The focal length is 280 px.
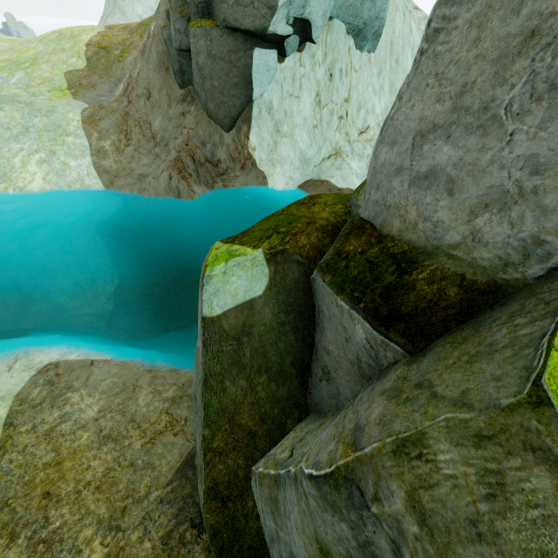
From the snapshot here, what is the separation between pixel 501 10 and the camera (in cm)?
268

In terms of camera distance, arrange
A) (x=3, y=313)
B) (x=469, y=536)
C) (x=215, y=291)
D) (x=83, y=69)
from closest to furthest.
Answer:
(x=469, y=536) → (x=215, y=291) → (x=3, y=313) → (x=83, y=69)

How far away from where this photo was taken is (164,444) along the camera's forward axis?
7.34 m

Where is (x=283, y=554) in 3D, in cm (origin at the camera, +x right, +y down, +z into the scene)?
(6, 337, 341)

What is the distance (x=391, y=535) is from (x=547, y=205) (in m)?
2.80

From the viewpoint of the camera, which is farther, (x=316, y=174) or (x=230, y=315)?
(x=316, y=174)

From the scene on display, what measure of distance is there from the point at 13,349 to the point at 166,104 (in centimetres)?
1702

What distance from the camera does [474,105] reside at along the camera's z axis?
2.90 meters

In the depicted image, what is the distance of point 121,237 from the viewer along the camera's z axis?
59.1 ft

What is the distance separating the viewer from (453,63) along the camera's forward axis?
315 cm

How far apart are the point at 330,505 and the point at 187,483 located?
19.7 feet

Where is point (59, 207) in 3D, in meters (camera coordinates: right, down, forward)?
(-13.56, -4.45, 17.25)

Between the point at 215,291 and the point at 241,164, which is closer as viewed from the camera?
the point at 215,291

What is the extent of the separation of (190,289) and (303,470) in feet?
56.1

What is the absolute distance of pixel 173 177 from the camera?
1716cm

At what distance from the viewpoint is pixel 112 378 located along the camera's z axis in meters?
8.59

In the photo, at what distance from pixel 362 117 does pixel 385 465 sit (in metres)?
22.6

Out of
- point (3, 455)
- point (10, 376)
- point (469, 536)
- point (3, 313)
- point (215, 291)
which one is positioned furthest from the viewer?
point (3, 313)

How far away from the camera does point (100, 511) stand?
20.7 ft

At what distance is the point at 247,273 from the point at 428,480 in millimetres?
4059

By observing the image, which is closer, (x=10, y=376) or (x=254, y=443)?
(x=254, y=443)

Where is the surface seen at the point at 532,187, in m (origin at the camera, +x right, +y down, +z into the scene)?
(2.21, -0.80, 2.44)

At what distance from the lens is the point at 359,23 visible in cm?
1675
